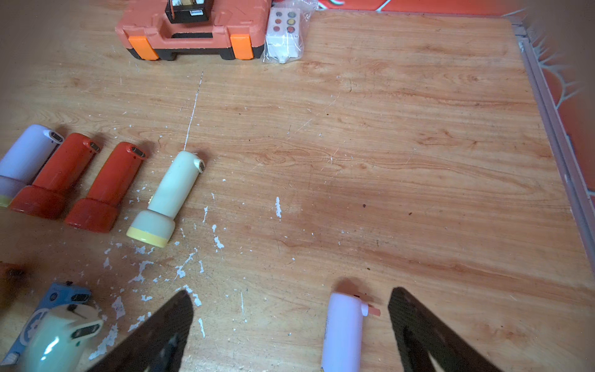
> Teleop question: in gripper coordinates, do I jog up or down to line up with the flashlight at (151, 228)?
Down
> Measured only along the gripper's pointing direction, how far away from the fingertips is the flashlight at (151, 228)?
~5.4 inches
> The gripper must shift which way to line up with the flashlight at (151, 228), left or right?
Left
